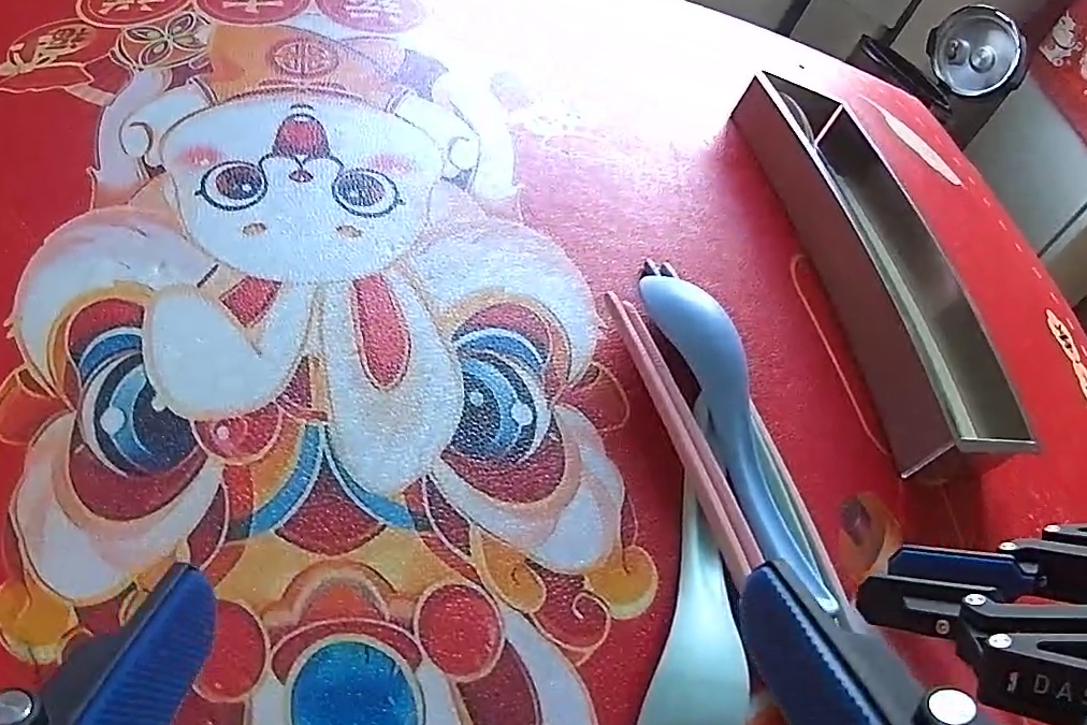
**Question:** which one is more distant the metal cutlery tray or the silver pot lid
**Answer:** silver pot lid

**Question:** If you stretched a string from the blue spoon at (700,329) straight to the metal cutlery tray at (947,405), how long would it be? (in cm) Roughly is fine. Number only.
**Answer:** 13

